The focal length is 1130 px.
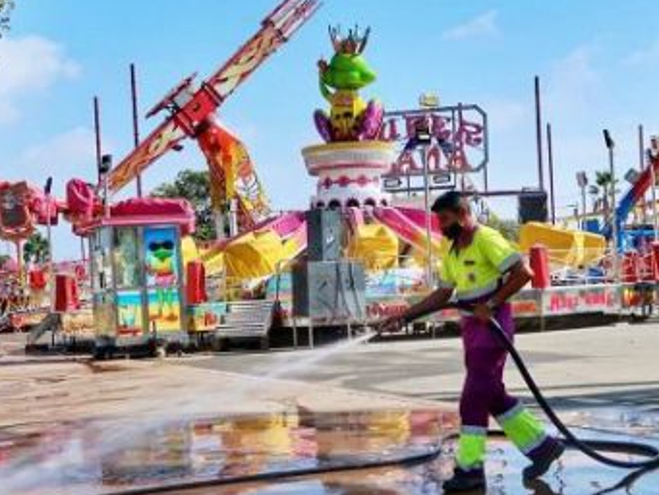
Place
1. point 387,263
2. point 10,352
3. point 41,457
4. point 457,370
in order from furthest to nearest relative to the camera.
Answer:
point 387,263
point 10,352
point 457,370
point 41,457

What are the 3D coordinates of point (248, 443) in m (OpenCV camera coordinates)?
(-0.67, 1.62, 9.29)

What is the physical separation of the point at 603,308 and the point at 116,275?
12338 millimetres

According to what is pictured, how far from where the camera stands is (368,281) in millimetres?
27822

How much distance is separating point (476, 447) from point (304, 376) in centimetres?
942

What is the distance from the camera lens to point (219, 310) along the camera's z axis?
23.8 metres

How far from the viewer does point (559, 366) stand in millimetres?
15783

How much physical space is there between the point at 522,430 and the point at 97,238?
16.8 meters

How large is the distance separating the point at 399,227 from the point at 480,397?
27.9 metres

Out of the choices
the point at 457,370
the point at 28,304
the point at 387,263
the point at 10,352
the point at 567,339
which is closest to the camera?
the point at 457,370

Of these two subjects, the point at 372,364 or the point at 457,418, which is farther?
the point at 372,364

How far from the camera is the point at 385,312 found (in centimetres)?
2558

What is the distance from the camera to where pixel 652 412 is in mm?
10151

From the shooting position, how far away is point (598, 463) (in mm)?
7575

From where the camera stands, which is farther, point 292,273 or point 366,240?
point 366,240

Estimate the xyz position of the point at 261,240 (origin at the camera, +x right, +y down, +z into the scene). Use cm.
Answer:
(-197, -19, 3308)

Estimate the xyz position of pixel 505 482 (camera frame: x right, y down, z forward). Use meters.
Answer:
(1.10, 1.47, 7.04)

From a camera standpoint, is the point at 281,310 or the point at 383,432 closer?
the point at 383,432

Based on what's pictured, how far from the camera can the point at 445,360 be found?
58.3 ft

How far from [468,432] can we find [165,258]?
1632 cm

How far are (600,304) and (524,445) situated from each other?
71.0ft

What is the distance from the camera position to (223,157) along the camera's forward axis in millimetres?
37852

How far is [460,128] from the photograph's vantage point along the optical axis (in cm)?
4788
